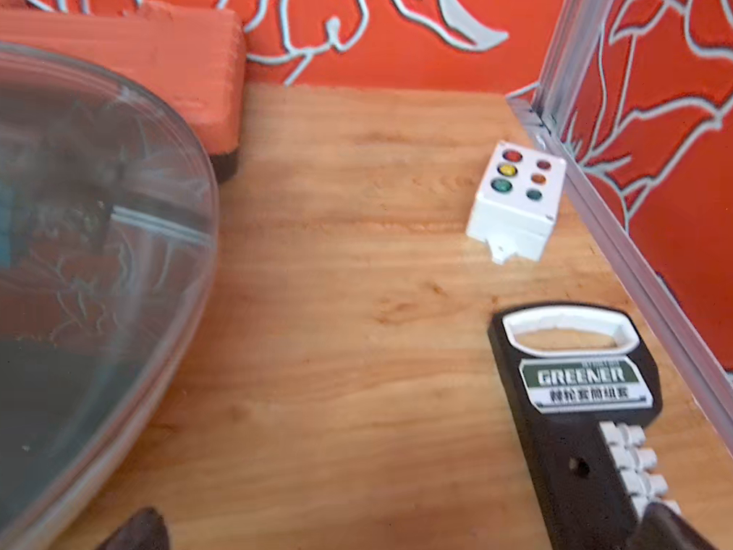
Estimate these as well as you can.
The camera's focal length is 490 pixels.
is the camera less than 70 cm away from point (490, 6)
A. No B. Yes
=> B
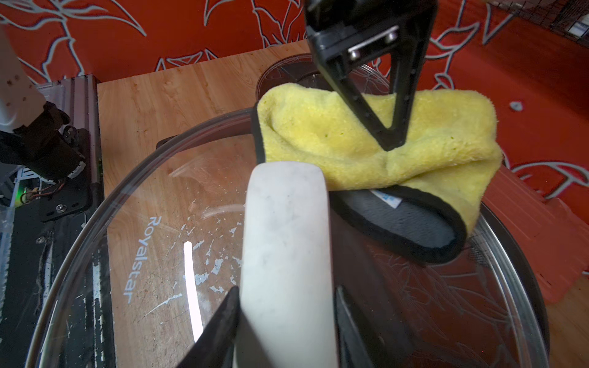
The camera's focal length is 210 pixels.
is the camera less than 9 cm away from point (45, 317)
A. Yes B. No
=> B
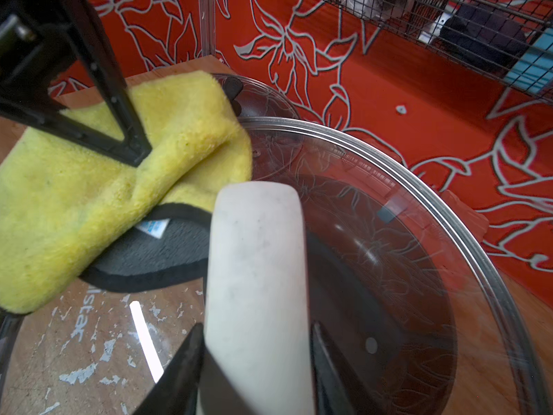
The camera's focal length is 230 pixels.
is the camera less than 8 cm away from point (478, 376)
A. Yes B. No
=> B
